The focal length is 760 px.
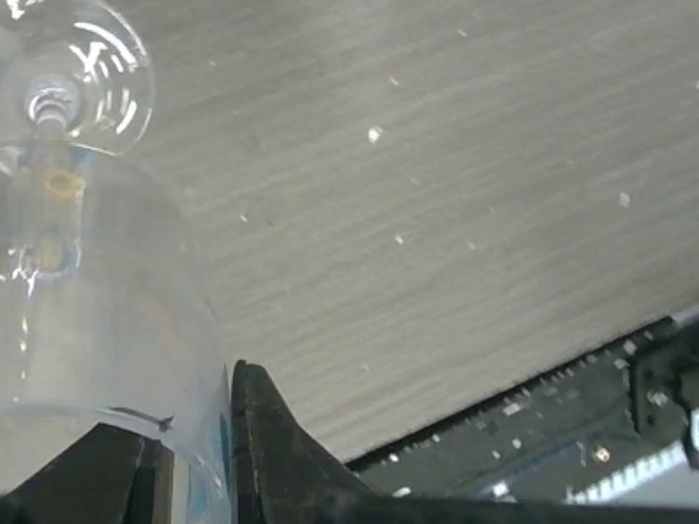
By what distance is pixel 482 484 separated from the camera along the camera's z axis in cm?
52.9

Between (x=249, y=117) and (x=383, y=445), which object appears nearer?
(x=249, y=117)

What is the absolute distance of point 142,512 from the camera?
0.077 m

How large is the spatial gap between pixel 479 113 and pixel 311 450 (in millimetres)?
359

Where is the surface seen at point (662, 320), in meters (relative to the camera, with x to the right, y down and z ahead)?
(0.208, 0.040, 0.562)

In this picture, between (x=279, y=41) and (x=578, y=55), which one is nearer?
(x=279, y=41)

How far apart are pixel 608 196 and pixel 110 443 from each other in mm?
449

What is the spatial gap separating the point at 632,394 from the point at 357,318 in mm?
233

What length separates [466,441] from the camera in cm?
51.1

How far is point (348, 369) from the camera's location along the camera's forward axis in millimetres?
447

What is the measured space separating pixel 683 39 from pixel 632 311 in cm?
17.2

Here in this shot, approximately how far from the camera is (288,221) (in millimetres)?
398

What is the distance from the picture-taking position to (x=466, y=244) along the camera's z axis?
1.506 ft

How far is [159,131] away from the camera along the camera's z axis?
1.148 feet

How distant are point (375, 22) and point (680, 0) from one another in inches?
7.78

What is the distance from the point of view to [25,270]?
0.352 feet

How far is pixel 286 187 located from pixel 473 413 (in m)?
0.210

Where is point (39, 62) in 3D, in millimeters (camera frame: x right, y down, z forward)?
(-99, -64, 233)

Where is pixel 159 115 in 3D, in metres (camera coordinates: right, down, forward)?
(-0.088, -0.068, 0.348)

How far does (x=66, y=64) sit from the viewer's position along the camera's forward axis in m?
0.235

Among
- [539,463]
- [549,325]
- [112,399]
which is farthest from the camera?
[539,463]

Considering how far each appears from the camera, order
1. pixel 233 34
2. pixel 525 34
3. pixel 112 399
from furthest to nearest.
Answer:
pixel 525 34
pixel 233 34
pixel 112 399

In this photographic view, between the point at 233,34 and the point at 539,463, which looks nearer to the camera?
the point at 233,34
